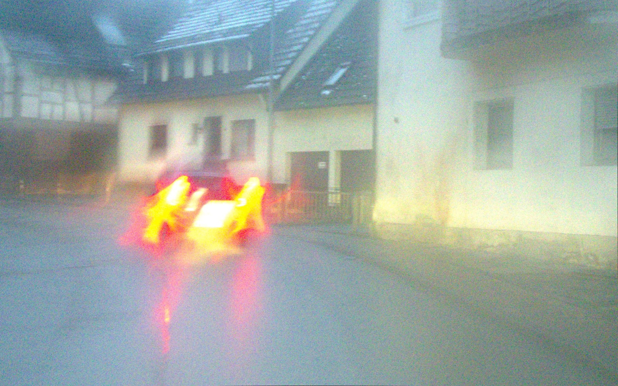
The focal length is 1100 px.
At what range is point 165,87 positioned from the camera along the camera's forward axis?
41.6m

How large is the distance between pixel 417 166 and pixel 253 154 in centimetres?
1499

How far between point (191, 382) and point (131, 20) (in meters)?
42.4

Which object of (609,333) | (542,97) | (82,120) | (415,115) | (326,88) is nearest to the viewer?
(609,333)

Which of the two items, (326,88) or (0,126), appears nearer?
(326,88)

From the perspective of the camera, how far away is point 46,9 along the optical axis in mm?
45317

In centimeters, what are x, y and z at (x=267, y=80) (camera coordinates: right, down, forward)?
(-127, -348, 3543)

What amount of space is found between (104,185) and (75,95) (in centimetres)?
381

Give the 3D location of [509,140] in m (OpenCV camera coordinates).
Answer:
(3.58, -0.85, 19.51)

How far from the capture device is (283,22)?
3706cm

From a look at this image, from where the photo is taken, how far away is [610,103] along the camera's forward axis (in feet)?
55.2

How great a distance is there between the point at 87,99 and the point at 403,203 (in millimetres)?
25054

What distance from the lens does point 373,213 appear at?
2402 cm

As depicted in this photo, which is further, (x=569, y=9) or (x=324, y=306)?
(x=569, y=9)

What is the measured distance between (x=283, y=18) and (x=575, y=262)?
2194 centimetres

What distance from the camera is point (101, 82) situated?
148ft

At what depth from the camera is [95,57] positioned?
4485 centimetres

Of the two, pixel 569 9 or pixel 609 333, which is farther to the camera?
pixel 569 9

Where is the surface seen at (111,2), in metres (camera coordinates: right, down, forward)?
(-8.60, -8.18, 48.61)

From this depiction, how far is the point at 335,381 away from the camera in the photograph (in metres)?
8.02

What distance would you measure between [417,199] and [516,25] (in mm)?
5501

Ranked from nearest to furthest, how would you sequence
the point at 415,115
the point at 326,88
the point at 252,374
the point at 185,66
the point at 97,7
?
the point at 252,374 → the point at 415,115 → the point at 326,88 → the point at 185,66 → the point at 97,7

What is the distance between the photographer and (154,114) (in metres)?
42.2
